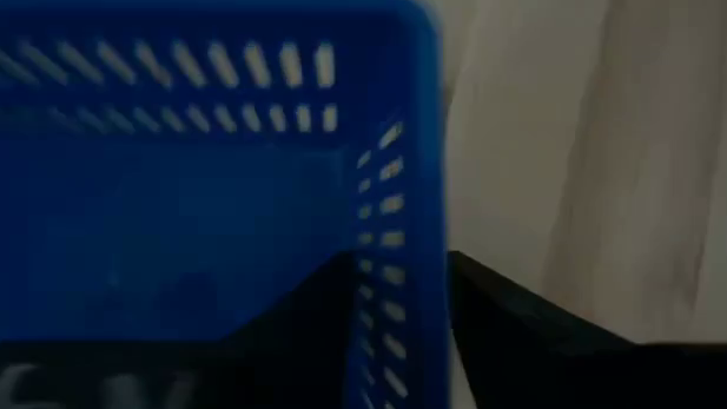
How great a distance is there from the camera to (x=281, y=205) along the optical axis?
0.385ft

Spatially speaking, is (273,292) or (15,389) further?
(273,292)

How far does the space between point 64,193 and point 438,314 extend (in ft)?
0.38

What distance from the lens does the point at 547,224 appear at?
0.12 metres

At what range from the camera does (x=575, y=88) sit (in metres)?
0.12

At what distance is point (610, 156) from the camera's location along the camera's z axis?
0.12m

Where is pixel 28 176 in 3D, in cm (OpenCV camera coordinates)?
(-10.0, -0.8, 11.5)

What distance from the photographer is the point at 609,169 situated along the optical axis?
120 millimetres

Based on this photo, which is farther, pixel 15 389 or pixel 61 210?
pixel 61 210

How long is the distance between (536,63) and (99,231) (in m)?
0.15

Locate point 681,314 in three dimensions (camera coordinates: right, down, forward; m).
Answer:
(0.101, 0.035, 0.118)

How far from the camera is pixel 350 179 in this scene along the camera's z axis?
0.12 meters

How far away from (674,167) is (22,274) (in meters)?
0.21

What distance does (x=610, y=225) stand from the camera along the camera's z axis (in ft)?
0.39

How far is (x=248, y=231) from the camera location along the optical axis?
117mm

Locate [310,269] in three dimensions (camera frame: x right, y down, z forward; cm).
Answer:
(-1.6, 2.0, 11.7)

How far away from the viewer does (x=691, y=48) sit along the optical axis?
0.412 feet

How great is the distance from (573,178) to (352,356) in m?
0.09

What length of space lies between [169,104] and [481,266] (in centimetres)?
9.3

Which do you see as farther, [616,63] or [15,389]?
[616,63]

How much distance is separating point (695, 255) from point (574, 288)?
0.04 metres
